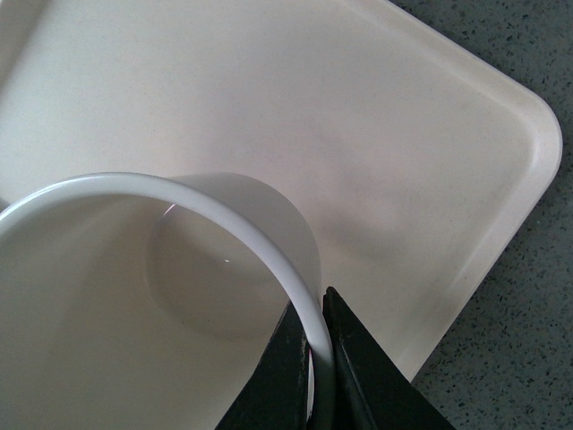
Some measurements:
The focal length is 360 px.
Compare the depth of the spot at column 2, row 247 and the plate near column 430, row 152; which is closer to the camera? the spot at column 2, row 247
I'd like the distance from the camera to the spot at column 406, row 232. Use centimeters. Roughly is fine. 20 centimeters
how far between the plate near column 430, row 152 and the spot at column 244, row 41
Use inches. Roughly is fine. 5 inches
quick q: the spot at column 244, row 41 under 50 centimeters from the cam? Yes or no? yes
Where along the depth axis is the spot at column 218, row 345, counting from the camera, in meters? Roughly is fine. 0.17 meters
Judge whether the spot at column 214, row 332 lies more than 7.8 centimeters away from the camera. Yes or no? yes
